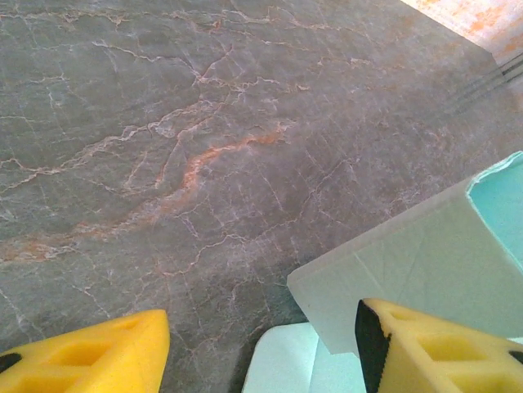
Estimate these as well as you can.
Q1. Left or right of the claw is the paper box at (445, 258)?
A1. right

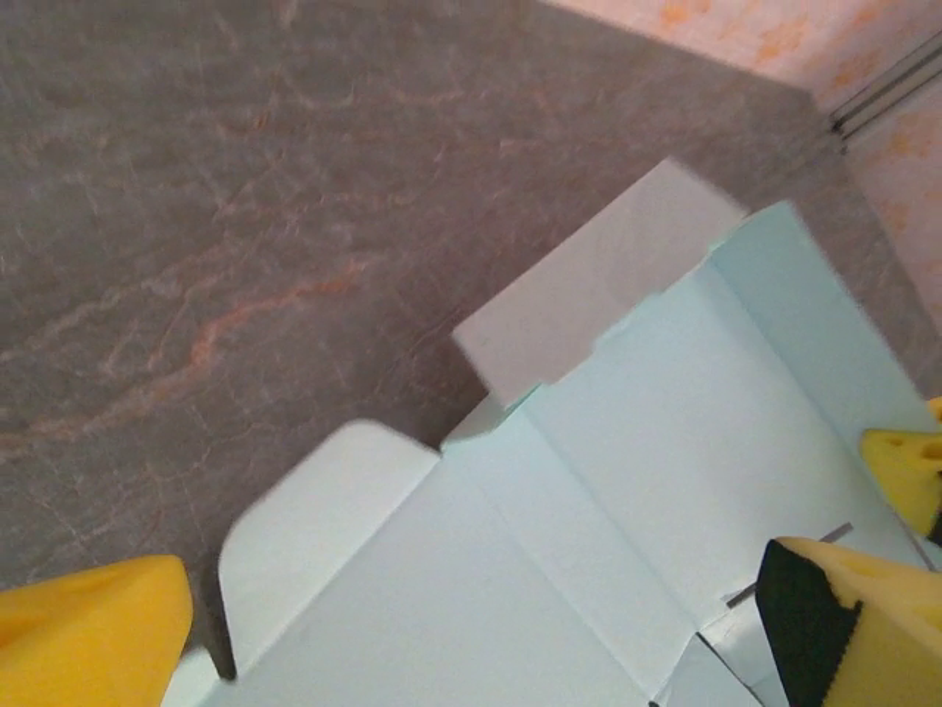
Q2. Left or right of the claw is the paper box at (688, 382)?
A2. right

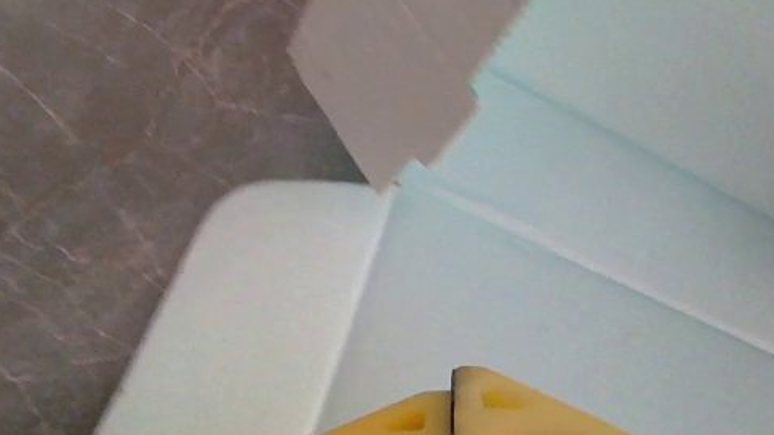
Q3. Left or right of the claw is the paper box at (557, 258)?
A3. right

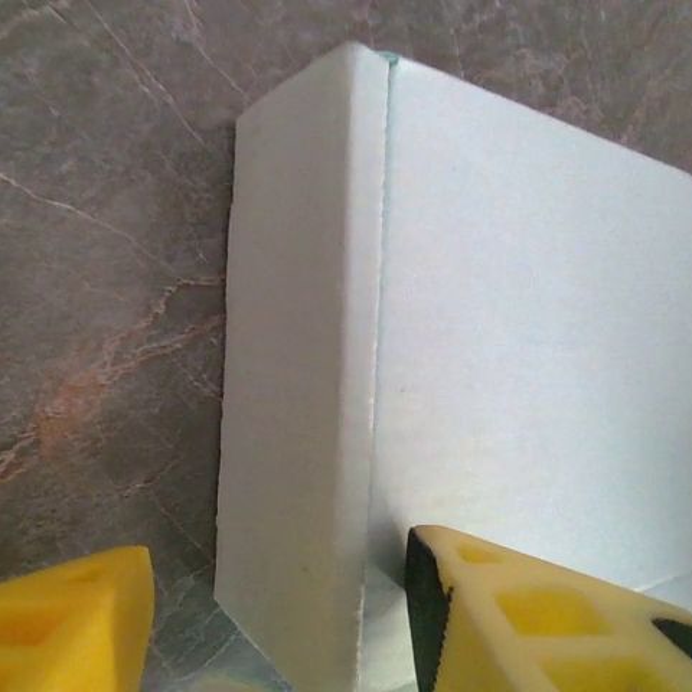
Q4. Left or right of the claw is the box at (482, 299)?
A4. right

